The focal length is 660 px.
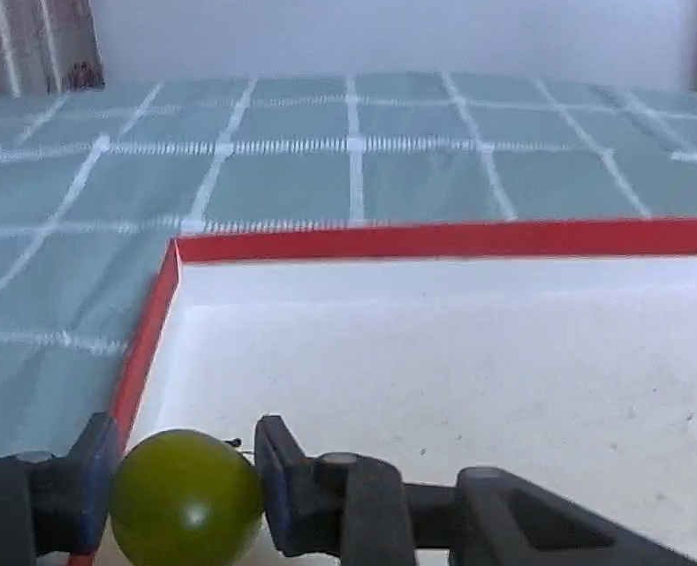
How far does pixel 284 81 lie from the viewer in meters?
0.575

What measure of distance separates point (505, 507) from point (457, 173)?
33.7 centimetres

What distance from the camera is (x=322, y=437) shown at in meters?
0.225

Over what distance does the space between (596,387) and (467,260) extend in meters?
0.082

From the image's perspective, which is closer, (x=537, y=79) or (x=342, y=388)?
(x=342, y=388)

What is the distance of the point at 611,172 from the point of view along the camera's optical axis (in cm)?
41.9

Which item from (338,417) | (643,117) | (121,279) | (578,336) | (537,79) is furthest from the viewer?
(537,79)

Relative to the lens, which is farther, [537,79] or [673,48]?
[673,48]

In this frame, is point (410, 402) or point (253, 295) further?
point (253, 295)

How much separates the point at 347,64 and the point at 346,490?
1.085 metres

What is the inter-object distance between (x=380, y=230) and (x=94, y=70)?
3.713 feet

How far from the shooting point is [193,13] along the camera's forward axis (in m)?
1.106

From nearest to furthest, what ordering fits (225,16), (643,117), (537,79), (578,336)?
(578,336)
(643,117)
(537,79)
(225,16)

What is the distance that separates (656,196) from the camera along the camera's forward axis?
39.1 centimetres

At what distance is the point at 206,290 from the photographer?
0.282 meters

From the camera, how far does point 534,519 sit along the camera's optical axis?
0.292 ft

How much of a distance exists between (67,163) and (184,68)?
82.5 cm

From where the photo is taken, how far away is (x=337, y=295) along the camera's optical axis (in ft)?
0.944

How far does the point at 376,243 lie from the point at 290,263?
0.128ft

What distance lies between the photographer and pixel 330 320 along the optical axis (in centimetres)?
27.8

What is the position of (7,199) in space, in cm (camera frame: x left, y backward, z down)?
(21.7, -38.0, -5.5)

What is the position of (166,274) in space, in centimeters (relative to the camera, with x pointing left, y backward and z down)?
(7.3, -25.8, -0.4)

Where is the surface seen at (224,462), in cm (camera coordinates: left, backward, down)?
(2.4, -12.8, 3.6)
